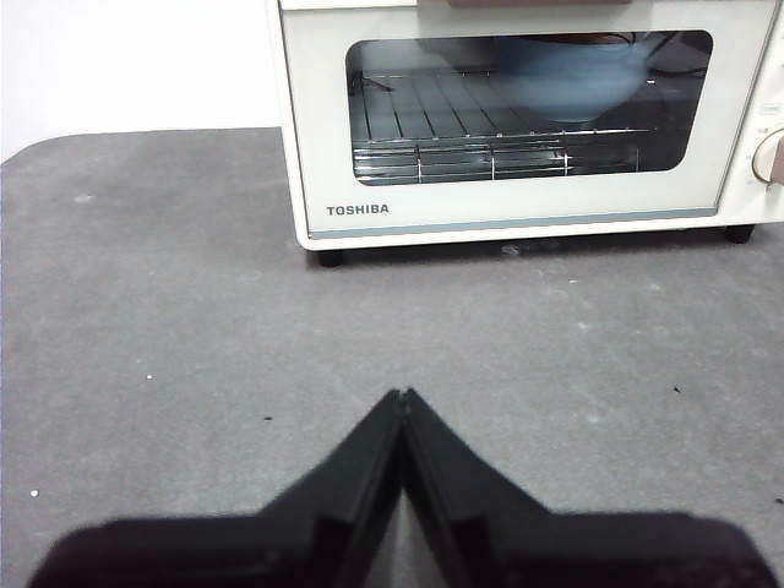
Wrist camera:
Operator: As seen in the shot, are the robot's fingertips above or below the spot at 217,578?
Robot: above
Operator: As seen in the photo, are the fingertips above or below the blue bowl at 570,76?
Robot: below
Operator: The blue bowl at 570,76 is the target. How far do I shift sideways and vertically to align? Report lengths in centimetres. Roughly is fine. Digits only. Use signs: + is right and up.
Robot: [+10, +8]
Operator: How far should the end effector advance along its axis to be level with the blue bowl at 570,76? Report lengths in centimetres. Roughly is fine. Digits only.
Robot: 25
